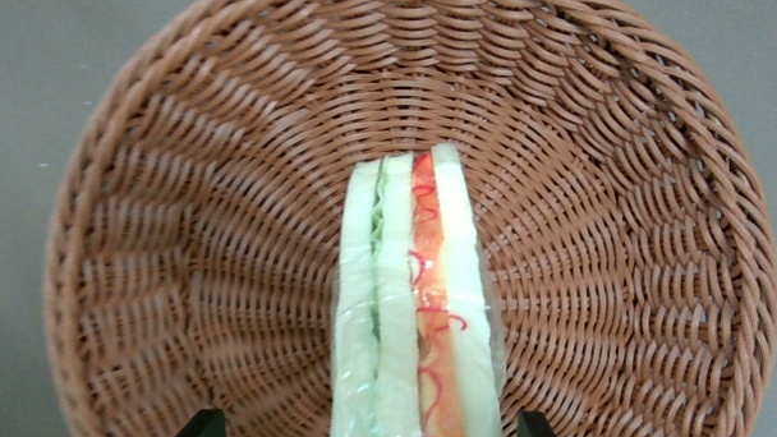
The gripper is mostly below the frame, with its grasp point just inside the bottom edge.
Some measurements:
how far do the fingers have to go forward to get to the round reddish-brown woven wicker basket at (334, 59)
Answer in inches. 3.1 inches
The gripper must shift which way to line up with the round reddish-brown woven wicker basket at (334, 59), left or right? Left
